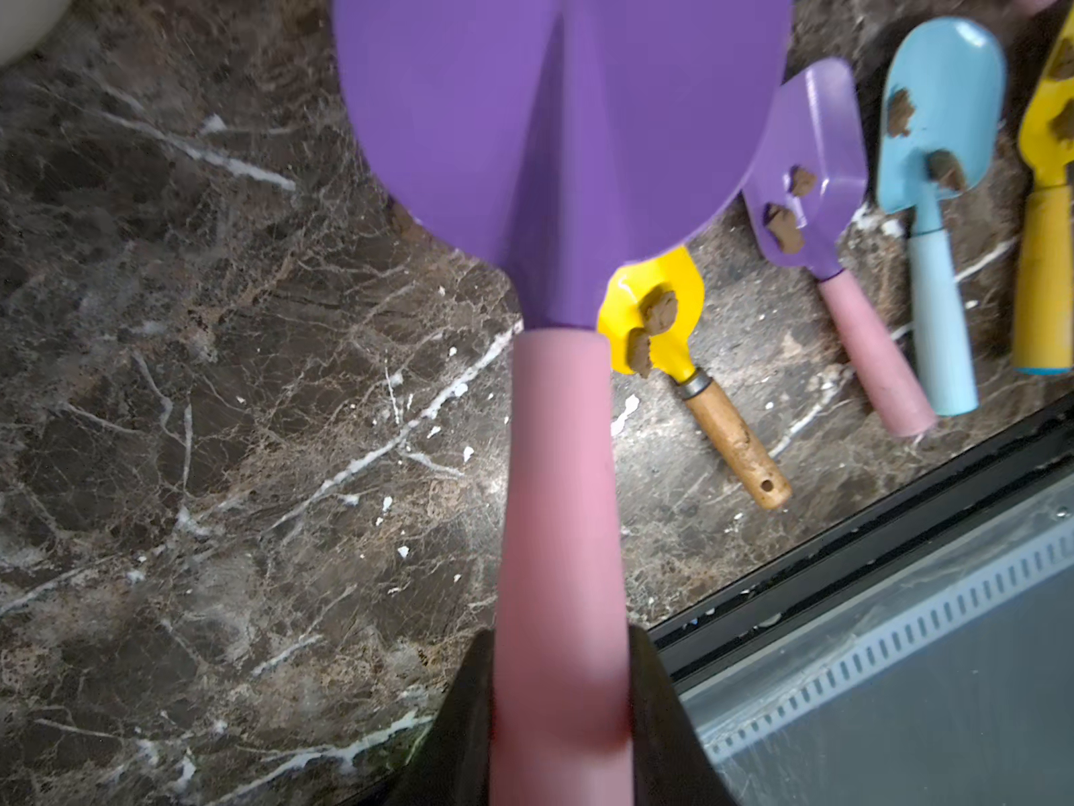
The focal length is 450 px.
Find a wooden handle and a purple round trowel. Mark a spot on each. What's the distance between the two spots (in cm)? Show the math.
Wooden handle: at (720, 421), depth ≈ 25.7 cm
Purple round trowel: at (559, 127), depth ≈ 7.3 cm
Difference across the image ≈ 11.1 cm
Depth difference = 25.7 - 7.3 = 18.4 cm
Distance = √(difference across the image² + depth difference²) = √(11.1² + 18.4²) = 21.5 cm
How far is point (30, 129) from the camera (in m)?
0.20
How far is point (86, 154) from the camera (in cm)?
21.0
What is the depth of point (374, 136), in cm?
7.4
